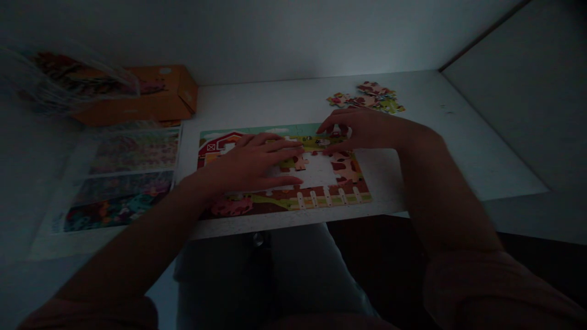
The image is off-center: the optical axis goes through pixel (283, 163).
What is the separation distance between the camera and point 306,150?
0.952ft

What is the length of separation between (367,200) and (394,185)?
2.65 inches

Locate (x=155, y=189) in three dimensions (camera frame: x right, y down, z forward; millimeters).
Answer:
(-230, 63, 254)

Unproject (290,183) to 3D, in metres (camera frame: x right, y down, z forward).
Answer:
(0.010, 0.044, 0.232)

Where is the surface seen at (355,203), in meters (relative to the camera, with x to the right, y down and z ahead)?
(0.125, 0.095, 0.250)

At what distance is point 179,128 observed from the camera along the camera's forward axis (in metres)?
0.303

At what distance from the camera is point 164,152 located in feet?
0.921

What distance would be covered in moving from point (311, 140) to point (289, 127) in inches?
2.49

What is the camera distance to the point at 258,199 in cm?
25.0

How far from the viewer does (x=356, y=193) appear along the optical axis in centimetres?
25.7

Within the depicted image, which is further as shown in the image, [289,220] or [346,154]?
[346,154]

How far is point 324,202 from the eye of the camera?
24.9cm

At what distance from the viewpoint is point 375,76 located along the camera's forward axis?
373 millimetres

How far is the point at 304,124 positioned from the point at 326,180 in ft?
0.545

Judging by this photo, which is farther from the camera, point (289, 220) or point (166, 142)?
point (166, 142)

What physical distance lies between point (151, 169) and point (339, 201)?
14.02 inches

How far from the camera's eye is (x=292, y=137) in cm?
30.1

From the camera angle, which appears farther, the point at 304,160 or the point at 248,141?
the point at 304,160

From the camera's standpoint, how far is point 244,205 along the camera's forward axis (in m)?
0.245

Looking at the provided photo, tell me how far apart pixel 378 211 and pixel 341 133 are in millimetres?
208

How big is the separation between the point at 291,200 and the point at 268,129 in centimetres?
19.8
